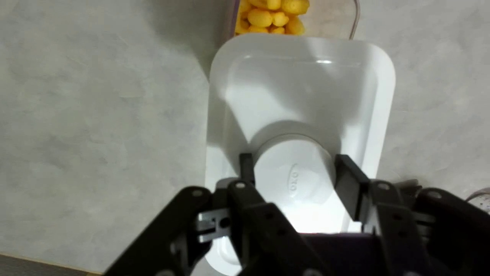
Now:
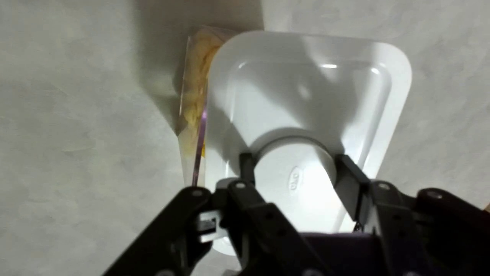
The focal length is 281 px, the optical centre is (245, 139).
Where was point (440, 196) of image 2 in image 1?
on the gripper
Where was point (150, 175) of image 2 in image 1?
[188, 128]
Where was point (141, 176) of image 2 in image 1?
[181, 128]
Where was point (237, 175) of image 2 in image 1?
moved
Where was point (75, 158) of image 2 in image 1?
[128, 104]
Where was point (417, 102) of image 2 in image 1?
[451, 76]
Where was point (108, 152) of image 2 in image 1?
[155, 101]
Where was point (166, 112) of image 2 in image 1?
[205, 67]
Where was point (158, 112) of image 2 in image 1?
[198, 66]
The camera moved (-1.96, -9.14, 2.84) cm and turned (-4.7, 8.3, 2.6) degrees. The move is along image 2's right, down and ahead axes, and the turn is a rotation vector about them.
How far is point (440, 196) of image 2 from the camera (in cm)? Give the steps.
Match in image 1: it moves with the camera, so can't triangulate
Depth: about 11.5 cm
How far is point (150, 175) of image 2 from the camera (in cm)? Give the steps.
Match in image 1: (188, 128)
Lens distortion: small
Corrected for the turn = (188, 128) rotated by (4.7, -8.3, -2.6) degrees = (142, 107)
Parallax in y = 107 - 175 = -68 px
Pixels from centre = 107 - 139 = -32 px
Depth = (focal length * move down - pixels from centre * move ahead) / parallax = (281 * (-9.14) - (-32) * 2.84) / (-68) = (-2568.34 - (-90.88)) / (-68) = -2477.46 / (-68) = 36.4 cm
